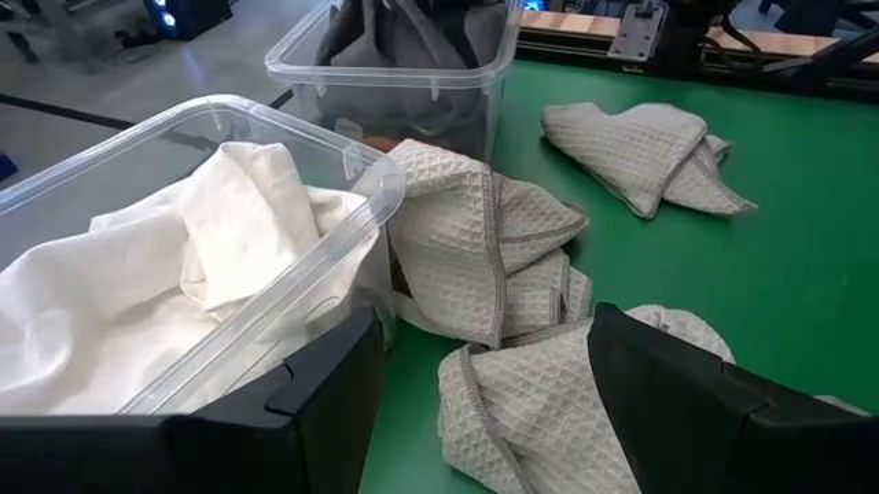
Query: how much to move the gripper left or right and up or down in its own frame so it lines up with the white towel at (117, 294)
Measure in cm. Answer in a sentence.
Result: Shift 19.5 cm left and 5.3 cm down.
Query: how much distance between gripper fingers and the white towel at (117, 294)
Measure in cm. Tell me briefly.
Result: 23.9 cm away.
